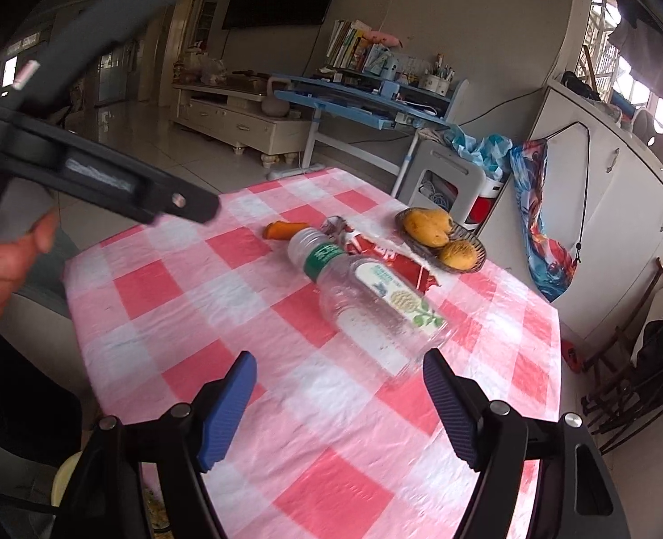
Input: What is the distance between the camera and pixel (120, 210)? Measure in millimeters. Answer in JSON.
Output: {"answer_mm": 71}
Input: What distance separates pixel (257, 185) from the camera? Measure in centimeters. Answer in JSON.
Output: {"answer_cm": 38.9}
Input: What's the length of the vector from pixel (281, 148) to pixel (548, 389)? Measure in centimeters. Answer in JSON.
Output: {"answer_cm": 162.0}
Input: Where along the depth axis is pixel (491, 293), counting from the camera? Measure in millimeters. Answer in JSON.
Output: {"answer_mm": 334}
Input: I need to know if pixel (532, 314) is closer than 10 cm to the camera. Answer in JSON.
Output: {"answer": false}
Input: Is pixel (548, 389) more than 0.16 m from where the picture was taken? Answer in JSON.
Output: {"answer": true}
